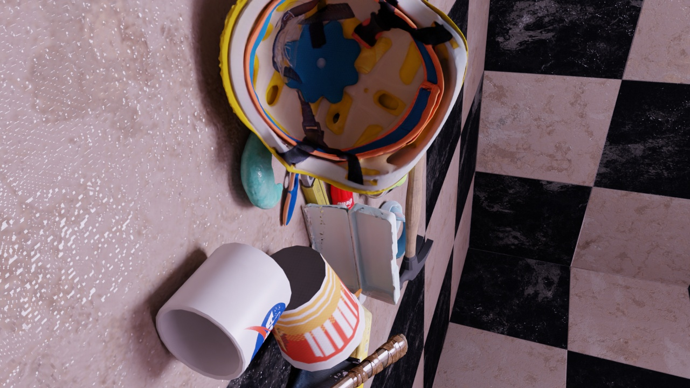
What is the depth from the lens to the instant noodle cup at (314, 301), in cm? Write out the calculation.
Edge pixels: (311, 248), (311, 371)
True size across the view ~ 15.7 cm
Size in the image = 371 - 248 = 123 px
Focal length ~ 490 px
Distance from the camera = focal length * true size / size in the image = 490 * 15.7 / 123 = 62.5 cm
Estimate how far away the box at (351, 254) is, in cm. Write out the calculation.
Edge pixels: (362, 204), (363, 294)
True size across the view ~ 13.7 cm
Size in the image = sqrt((363 - 362)**2 + (294 - 204)**2) = 90 px
Distance from the camera = focal length * true size / size in the image = 490 * 13.7 / 90 = 74.6 cm
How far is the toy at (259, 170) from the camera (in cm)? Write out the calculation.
Edge pixels: (248, 136), (272, 208)
True size across the view ~ 8.4 cm
Size in the image = sqrt((272 - 248)**2 + (208 - 136)**2) = 76 px
Distance from the camera = focal length * true size / size in the image = 490 * 8.4 / 76 = 54.2 cm
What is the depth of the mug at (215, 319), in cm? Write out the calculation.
Edge pixels: (275, 261), (181, 362)
True size across the view ~ 13.3 cm
Size in the image = sqrt((275 - 181)**2 + (362 - 261)**2) = 138 px
Distance from the camera = focal length * true size / size in the image = 490 * 13.3 / 138 = 47.2 cm
